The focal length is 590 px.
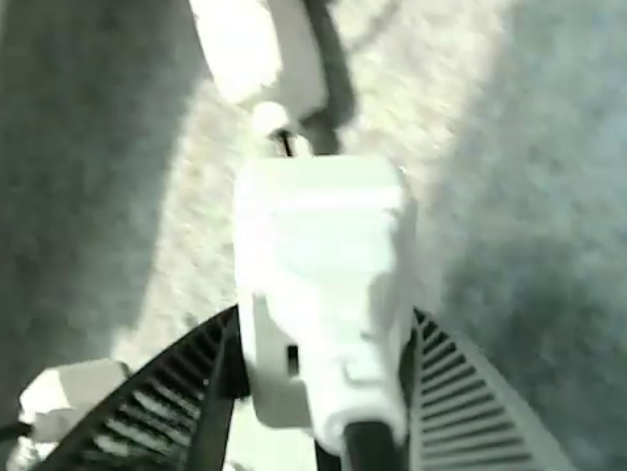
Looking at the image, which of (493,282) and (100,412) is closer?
(100,412)

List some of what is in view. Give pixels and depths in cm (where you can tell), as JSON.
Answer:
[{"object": "white two-prong plug", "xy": [324, 236]}, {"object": "counter", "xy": [585, 104], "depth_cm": 12.6}, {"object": "white outlet socket", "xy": [251, 19]}]

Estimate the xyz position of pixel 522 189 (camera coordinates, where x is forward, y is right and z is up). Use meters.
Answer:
(0.133, 0.046, 0.010)

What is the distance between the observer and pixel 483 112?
13.6 cm

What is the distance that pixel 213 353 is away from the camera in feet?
0.360

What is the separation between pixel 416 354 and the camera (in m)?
0.105

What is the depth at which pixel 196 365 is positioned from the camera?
10.5 centimetres

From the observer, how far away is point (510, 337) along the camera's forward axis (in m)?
0.135

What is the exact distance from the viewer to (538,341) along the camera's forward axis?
0.132 meters

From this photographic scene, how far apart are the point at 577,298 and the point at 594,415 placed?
0.024 m

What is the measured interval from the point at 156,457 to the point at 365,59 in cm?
10.7

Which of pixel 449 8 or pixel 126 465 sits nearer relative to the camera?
pixel 126 465

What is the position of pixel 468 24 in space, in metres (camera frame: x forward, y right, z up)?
(0.137, 0.036, 0.049)

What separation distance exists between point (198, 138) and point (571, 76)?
0.353 ft

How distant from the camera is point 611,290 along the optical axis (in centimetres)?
12.5

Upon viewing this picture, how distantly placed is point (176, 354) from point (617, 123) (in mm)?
99

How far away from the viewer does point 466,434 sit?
0.284ft
